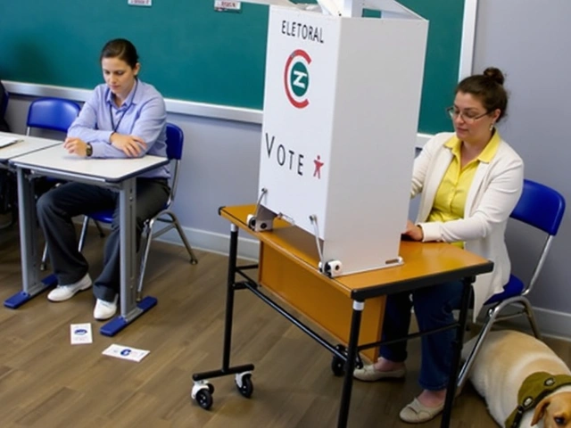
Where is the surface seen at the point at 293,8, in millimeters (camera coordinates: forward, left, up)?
(1925, -23, 557)

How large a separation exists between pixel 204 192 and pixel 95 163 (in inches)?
38.7

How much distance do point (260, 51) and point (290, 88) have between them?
172 centimetres

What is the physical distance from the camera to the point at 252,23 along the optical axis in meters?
3.56

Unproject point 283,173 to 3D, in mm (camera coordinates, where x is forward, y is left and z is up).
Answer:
(2049, 6, 117)

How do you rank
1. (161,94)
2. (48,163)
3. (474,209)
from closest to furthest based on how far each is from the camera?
(474,209)
(48,163)
(161,94)

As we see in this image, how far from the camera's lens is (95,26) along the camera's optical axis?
392 cm

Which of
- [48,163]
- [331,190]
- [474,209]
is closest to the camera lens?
[331,190]

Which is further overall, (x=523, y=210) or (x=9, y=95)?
(x=9, y=95)

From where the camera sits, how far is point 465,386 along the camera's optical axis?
2805 mm

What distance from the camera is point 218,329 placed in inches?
123

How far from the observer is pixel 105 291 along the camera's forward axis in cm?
316

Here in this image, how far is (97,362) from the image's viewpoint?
2.82 metres

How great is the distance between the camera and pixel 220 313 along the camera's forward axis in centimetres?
328

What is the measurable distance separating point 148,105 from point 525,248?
1840 millimetres

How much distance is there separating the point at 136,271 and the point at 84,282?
30 cm

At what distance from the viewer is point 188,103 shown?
380 centimetres

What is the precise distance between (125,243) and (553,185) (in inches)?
74.2

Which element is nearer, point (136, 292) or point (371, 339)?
point (371, 339)

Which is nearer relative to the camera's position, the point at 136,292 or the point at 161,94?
the point at 136,292

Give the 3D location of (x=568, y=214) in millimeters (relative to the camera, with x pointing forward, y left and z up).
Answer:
(3129, -1248, -2)

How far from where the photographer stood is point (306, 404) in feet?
8.61

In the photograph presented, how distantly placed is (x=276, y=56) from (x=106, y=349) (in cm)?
153
